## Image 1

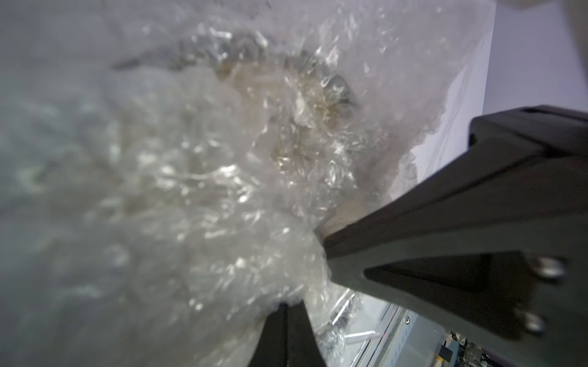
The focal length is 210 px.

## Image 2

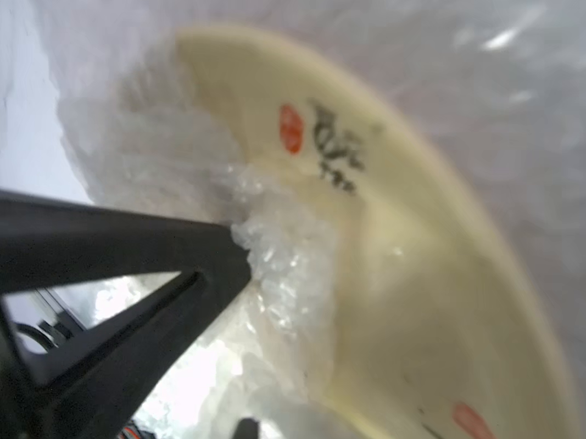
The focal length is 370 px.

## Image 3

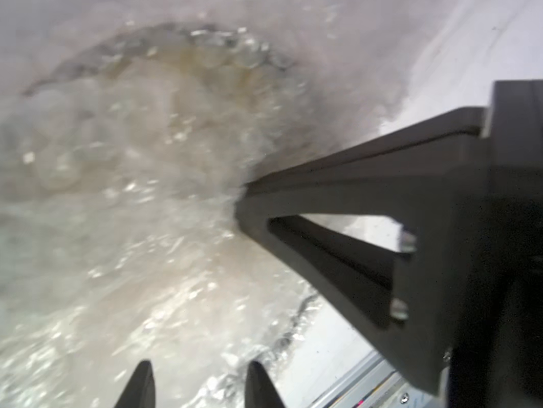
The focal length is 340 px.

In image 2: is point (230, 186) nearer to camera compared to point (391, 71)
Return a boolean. false
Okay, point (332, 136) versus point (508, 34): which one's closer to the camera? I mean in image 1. Point (332, 136) is in front.
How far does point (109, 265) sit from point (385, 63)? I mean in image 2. About 2.6 inches, straight-line.
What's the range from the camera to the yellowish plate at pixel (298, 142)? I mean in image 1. Around 3.3 inches.
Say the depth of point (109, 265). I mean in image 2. Looks like 3.0 inches.
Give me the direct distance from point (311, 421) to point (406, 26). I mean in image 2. approx 3.6 inches
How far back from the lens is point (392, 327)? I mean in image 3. About 4.6 inches from the camera.
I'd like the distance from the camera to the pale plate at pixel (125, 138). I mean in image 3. That's 4.1 inches.
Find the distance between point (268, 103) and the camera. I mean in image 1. It's roughly 2.8 inches from the lens.
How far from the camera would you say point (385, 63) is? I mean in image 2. I'd say 2.8 inches.
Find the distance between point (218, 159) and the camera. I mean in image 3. I'd estimate 5.0 inches.
